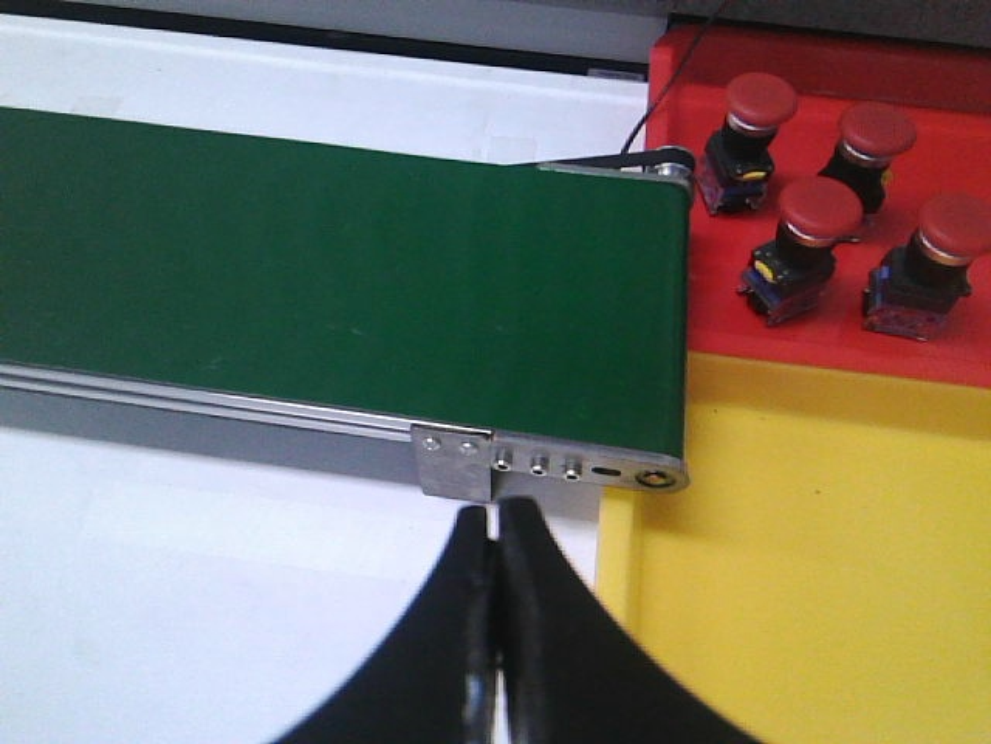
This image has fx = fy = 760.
Looking at the gripper, you'd find the red button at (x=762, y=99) off to the right in this shot.
Looking at the image, the red button is positioned relative to the yellow tray at (x=810, y=588) in this vertical direction: up.
